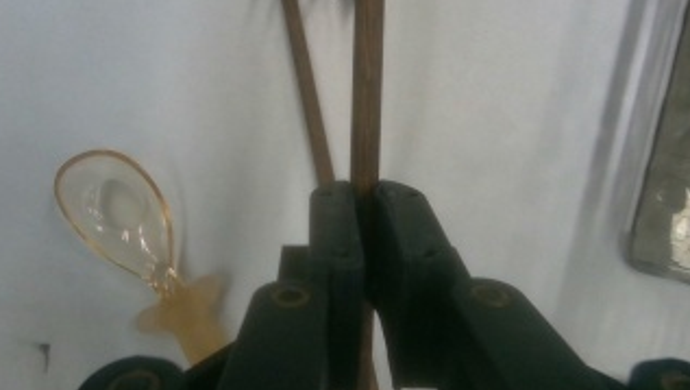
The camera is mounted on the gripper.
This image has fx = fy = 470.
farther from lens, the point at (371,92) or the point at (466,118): The point at (466,118)
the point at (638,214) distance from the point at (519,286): 57 millimeters
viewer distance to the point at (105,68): 145 millimeters
